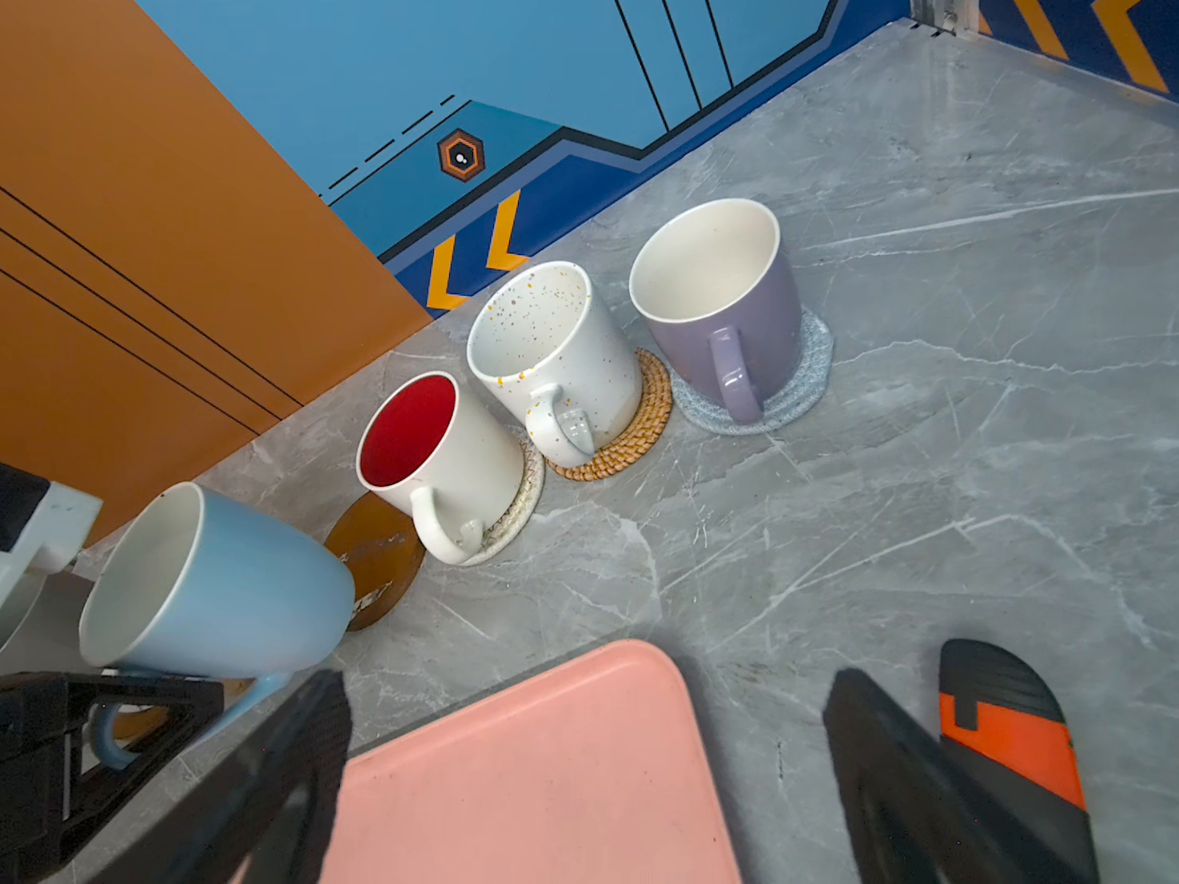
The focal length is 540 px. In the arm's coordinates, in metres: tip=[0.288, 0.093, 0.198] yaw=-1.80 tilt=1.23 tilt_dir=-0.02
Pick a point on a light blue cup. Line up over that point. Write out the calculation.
Light blue cup: pixel (220, 581)
Where the gripper would land: (811, 798)
Error right in the image ≈ -0.221 m
Error up in the image ≈ 0.078 m
Image right, in the arm's axes = (cos(yaw), sin(yaw)) = (cos(-1.80), sin(-1.80)) = (-0.227, -0.974)
Image up, in the arm's axes = (-sin(yaw), cos(yaw)) = (0.974, -0.227)
Move = error right * image right + error up * image up = -0.221 * (-0.227, -0.974) + 0.078 * (0.974, -0.227) = (0.126, 0.198) m
Target = tip + move = (0.288, 0.093) + (0.126, 0.198) = (0.414, 0.291) m
Distance to move = sqrt(0.126^2 + 0.198^2) = 0.235 m
Lined up to begin with (within 0.02 m)? 0.235 >= 0.02, so no
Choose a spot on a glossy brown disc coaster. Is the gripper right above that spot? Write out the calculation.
Glossy brown disc coaster: pixel (378, 561)
Where the gripper would land: (811, 798)
Error right in the image ≈ -0.279 m
Error up in the image ≈ 0.149 m
Image right, in the arm's axes = (cos(yaw), sin(yaw)) = (cos(-1.80), sin(-1.80)) = (-0.227, -0.974)
Image up, in the arm's axes = (-sin(yaw), cos(yaw)) = (0.974, -0.227)
Move = error right * image right + error up * image up = -0.279 * (-0.227, -0.974) + 0.149 * (0.974, -0.227) = (0.208, 0.238) m
Target = tip + move = (0.288, 0.093) + (0.208, 0.238) = (0.496, 0.331) m
Distance to move = sqrt(0.208^2 + 0.238^2) = 0.316 m
Lined up (within 0.02 m)? 0.316 >= 0.02, so no
